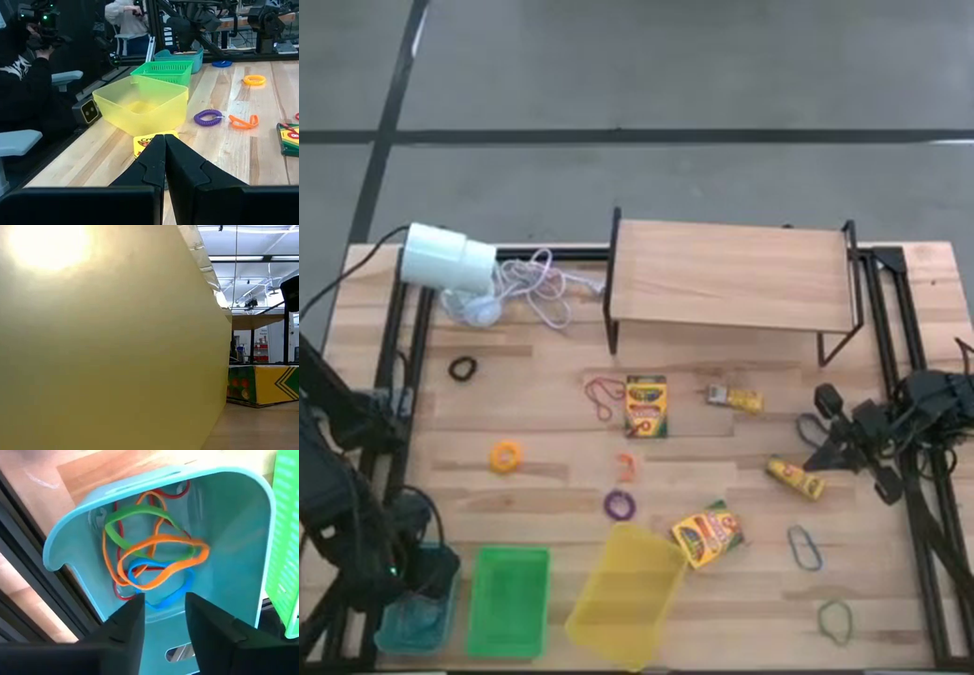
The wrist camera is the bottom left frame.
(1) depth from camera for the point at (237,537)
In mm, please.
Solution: 124 millimeters
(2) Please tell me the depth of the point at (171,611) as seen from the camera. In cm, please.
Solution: 20.0 centimeters
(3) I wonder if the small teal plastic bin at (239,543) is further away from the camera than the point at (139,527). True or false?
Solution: false
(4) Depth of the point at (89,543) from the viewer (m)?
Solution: 0.136 meters
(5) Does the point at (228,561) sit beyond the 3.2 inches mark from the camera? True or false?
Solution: true
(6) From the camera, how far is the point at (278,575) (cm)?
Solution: 16.2 centimeters
